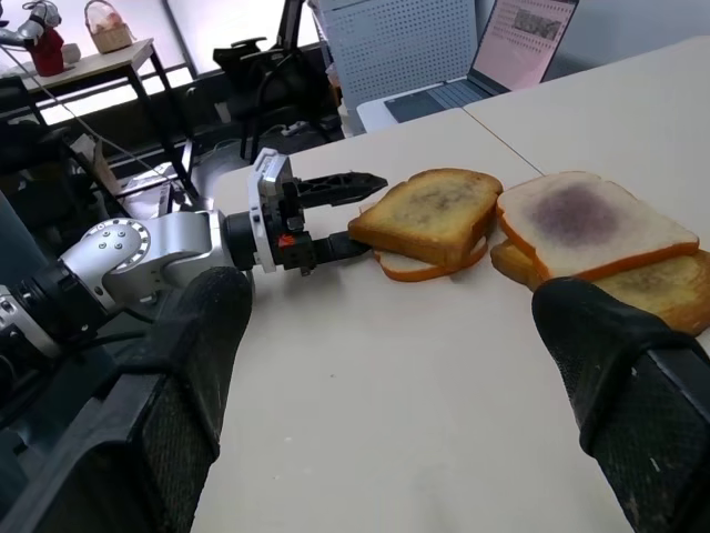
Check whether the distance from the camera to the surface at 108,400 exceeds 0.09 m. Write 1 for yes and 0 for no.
0

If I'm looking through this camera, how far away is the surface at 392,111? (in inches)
45.4 in

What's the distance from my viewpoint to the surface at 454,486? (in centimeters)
24.6 cm

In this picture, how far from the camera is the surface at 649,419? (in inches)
2.6 in

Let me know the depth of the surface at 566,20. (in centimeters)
90.5 cm

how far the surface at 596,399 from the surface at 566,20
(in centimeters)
107.0 cm

